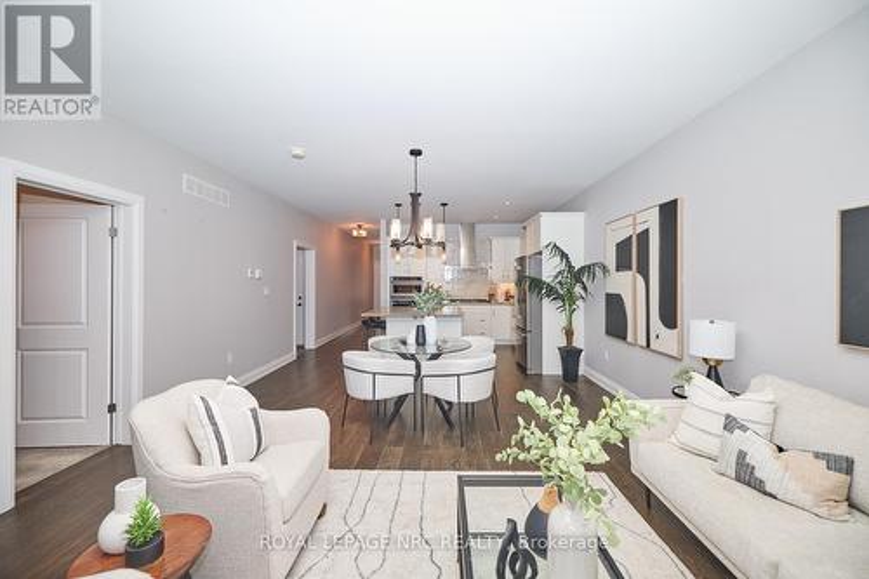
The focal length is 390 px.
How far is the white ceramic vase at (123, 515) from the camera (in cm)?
132.4
